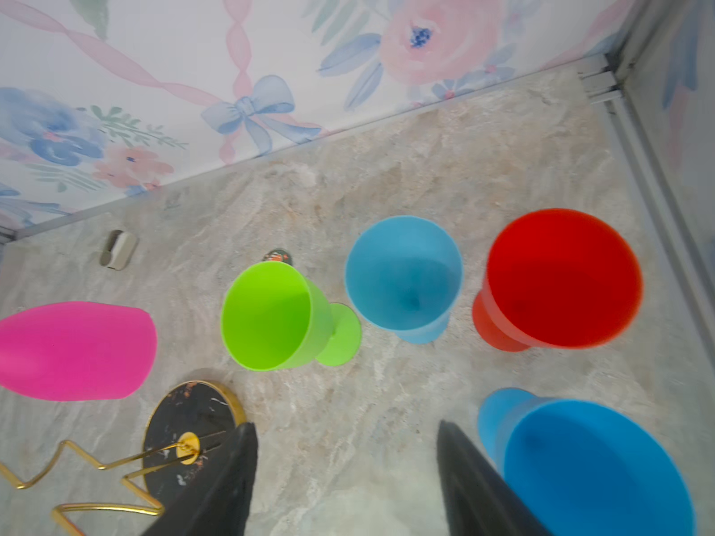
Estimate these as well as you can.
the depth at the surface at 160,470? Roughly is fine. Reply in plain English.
The z-distance from the camera to the surface at 160,470 is 38 centimetres.
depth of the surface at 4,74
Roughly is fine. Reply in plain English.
Along the camera's viewing axis, the surface at 4,74 is 36 centimetres out.
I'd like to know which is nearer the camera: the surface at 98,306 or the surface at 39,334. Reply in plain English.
In the depth comparison of the surface at 98,306 and the surface at 39,334, the closer one is the surface at 39,334.
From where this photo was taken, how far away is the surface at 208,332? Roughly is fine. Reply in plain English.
In camera coordinates, the surface at 208,332 has a depth of 44 centimetres.
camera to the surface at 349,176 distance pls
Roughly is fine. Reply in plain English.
The depth of the surface at 349,176 is 45 centimetres.
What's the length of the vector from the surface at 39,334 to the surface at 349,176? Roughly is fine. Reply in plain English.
The Euclidean distance from the surface at 39,334 to the surface at 349,176 measures 37 centimetres.
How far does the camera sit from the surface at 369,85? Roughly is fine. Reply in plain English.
The surface at 369,85 lies at roughly 43 centimetres from the camera.
